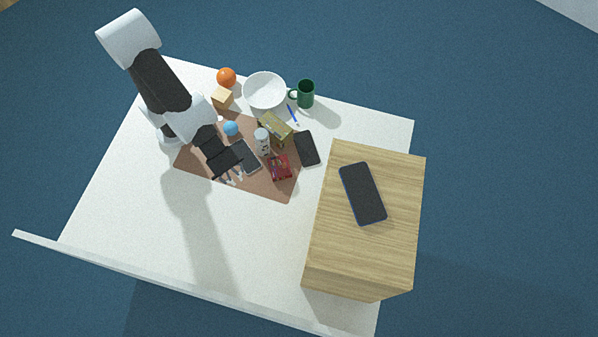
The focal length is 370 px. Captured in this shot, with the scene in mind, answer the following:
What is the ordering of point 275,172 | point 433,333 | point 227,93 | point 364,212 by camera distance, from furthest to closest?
point 433,333 > point 227,93 > point 275,172 > point 364,212

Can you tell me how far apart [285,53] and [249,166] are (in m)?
1.44

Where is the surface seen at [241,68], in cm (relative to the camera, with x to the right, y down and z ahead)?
(-38.7, -66.9, 250.5)

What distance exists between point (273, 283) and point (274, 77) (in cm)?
78.4

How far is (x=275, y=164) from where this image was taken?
4.412 ft

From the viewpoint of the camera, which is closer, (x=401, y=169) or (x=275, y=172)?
(x=401, y=169)

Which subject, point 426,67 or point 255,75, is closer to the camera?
point 255,75

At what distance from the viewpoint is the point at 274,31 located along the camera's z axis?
2.64 metres

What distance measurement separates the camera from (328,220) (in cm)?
85.0

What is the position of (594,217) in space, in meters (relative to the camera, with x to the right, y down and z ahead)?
(1.706, 0.283, 2.155)

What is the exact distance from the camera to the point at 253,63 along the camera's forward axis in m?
2.52

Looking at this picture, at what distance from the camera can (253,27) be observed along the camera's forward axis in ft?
8.69

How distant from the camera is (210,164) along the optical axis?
1005 millimetres

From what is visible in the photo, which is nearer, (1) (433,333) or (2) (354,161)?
(2) (354,161)

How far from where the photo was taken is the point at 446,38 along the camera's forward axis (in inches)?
104.56

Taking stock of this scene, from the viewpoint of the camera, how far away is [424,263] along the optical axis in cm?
202.5

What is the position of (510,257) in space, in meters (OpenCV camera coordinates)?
(1.159, 0.489, 2.051)

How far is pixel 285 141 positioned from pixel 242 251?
417 mm

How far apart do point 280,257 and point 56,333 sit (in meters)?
1.38

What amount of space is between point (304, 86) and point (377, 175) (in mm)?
666

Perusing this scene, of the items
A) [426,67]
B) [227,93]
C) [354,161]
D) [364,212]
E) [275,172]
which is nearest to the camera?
[364,212]

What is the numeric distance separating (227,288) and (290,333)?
82.3 cm

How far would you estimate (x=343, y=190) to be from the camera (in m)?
0.88
